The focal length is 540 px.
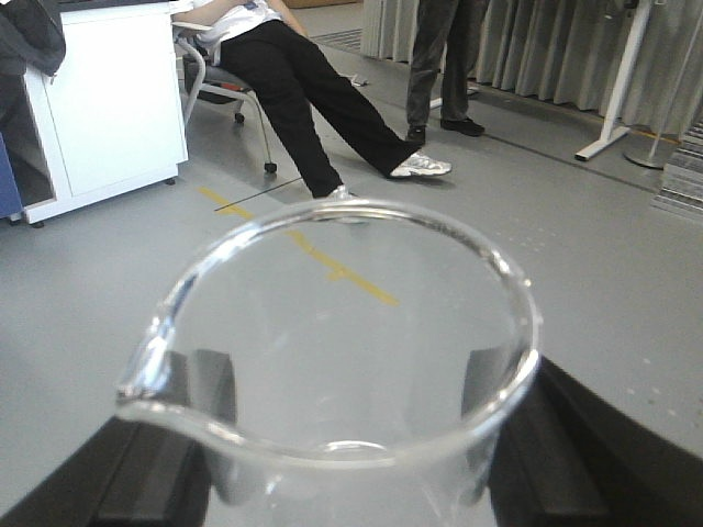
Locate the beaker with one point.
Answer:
(342,329)

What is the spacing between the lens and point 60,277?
1.806 m

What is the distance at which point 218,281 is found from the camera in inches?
4.56

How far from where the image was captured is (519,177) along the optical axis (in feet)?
8.825

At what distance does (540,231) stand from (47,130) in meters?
1.913

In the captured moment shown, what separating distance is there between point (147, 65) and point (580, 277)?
1805mm

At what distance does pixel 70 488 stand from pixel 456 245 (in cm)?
8.3

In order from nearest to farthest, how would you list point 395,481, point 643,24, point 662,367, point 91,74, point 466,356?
point 395,481
point 466,356
point 662,367
point 91,74
point 643,24

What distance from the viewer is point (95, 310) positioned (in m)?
1.674

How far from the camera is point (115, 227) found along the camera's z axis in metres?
2.082

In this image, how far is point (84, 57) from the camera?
6.222 feet

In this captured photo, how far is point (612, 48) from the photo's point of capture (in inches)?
129.99

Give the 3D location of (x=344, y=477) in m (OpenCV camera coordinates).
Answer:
(-0.001, 0.036, 0.084)

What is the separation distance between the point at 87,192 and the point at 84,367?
2.955ft

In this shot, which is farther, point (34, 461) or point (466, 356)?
point (34, 461)

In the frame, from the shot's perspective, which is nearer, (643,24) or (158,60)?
(158,60)

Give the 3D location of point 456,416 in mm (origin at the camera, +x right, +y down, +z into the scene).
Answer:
(24, 39, 123)

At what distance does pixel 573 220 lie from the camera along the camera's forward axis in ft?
7.685
